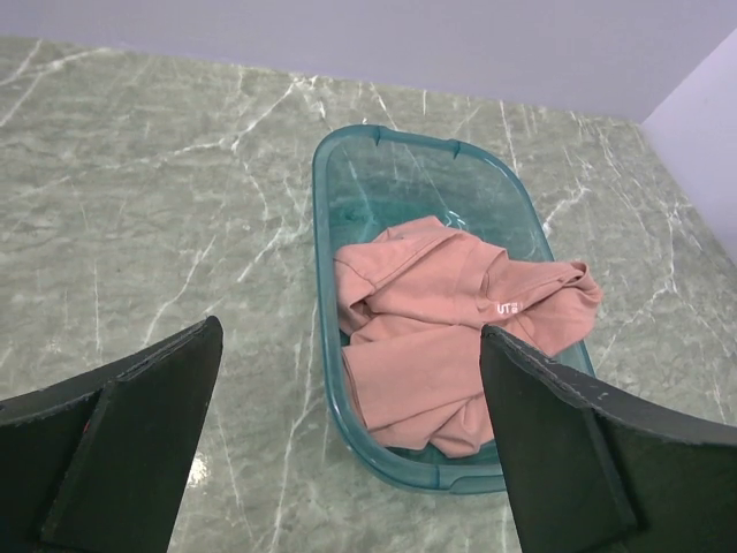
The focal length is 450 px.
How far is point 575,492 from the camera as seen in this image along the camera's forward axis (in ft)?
0.267

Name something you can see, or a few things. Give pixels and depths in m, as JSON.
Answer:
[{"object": "t-shirt", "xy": [438, 323], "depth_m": 0.407}, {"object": "tub", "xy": [380, 134], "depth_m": 0.491}]

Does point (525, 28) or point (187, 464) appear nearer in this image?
point (187, 464)

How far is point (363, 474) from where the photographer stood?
38.2cm

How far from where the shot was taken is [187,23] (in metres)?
0.549

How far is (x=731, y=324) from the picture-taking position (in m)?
0.650

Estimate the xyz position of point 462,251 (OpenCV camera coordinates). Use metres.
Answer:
(0.088, -0.025, 0.414)

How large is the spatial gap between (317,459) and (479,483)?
13.3cm

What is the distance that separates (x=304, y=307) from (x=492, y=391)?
1.073ft

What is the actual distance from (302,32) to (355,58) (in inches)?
3.35

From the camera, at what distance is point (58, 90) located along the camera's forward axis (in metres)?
0.489

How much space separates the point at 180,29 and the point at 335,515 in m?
0.573

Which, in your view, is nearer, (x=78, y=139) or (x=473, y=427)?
(x=473, y=427)

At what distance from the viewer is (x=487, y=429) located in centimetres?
40.8

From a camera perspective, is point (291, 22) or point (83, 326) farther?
point (291, 22)

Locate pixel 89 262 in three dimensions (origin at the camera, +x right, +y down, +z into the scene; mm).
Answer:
(-250, -16, 402)

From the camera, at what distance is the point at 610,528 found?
71 millimetres

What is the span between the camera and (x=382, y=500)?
0.375m
